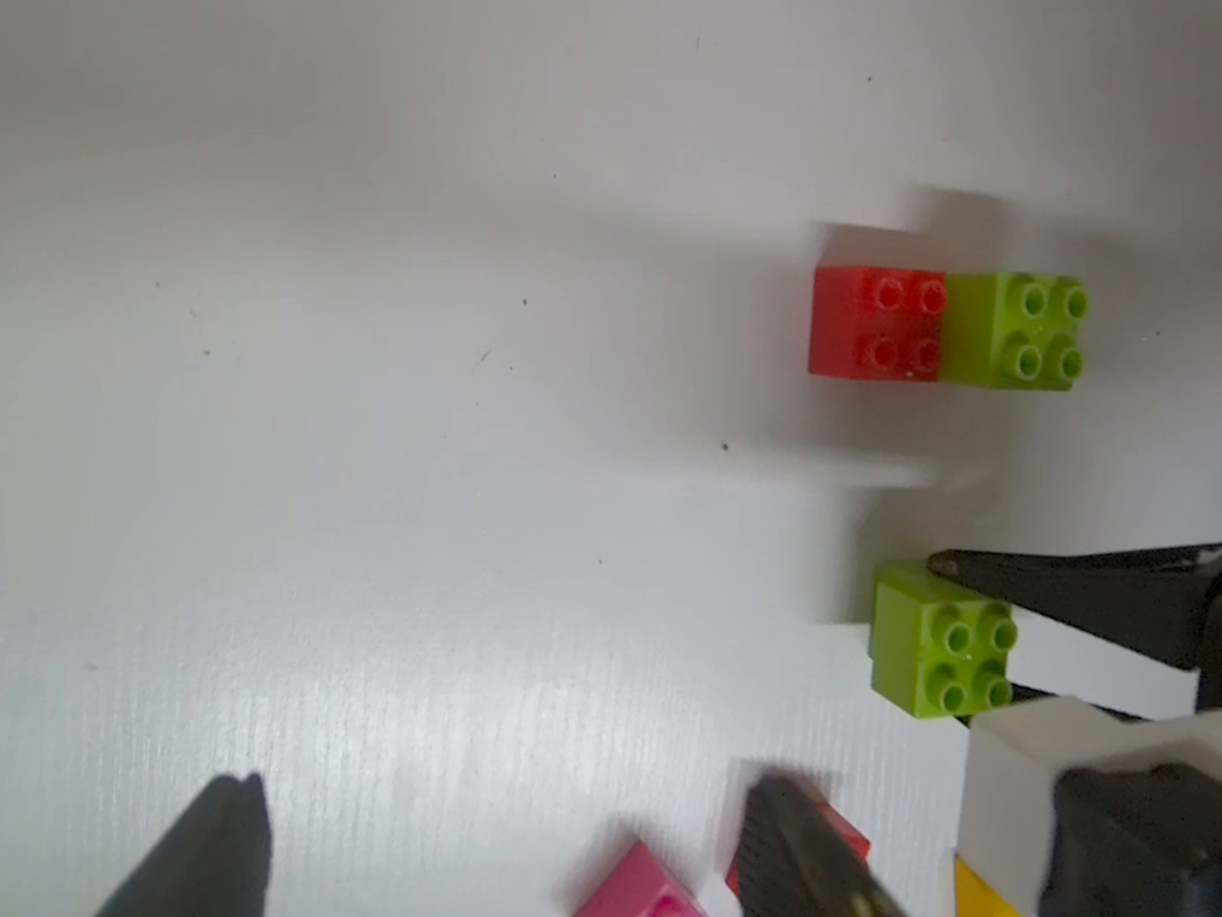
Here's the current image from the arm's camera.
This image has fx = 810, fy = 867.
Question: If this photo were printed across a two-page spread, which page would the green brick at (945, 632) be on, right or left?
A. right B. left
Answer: A.

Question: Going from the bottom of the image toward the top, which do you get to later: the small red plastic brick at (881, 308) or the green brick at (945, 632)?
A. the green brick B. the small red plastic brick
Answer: B.

